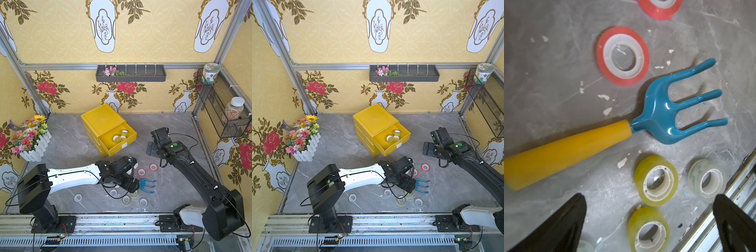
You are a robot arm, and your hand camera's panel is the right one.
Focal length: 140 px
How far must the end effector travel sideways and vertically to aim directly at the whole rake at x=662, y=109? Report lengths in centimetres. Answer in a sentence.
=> Shift it 1.7 cm right and 3.0 cm up.
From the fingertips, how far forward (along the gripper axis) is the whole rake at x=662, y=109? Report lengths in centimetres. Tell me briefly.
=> Roughly 8.3 cm.
